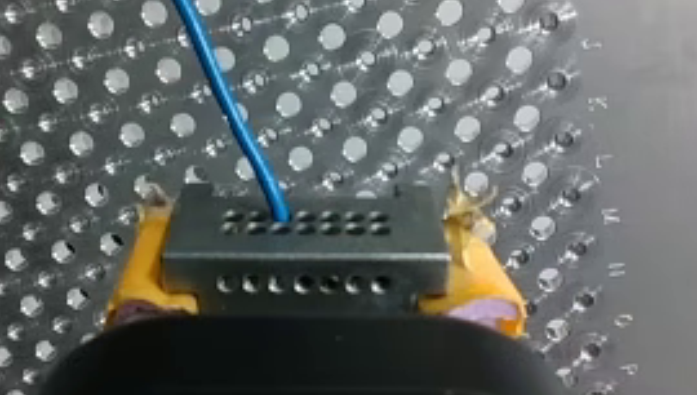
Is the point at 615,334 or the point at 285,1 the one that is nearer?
the point at 285,1

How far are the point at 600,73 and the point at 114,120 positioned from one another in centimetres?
17.2

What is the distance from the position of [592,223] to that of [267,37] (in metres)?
0.132

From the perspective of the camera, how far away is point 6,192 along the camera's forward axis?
0.293 m

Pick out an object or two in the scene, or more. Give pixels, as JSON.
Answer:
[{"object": "blue cable", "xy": [202, 52]}, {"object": "connector", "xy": [300, 251]}]

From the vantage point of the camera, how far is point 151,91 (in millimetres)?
278

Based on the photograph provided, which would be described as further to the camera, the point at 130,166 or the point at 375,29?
the point at 130,166

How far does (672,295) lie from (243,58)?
0.175 m

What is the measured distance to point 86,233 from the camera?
0.972ft

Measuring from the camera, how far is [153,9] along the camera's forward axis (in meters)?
0.269

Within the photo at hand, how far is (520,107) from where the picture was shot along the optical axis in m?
0.270

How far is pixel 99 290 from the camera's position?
303mm

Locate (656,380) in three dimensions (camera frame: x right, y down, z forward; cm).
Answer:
(11.4, 6.8, 29.6)

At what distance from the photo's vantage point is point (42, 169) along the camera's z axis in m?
0.290

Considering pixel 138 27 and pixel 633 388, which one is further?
pixel 633 388

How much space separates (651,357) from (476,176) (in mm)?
95

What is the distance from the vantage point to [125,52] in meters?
0.274

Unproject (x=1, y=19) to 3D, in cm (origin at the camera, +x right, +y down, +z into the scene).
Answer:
(-12.6, -6.5, 27.4)
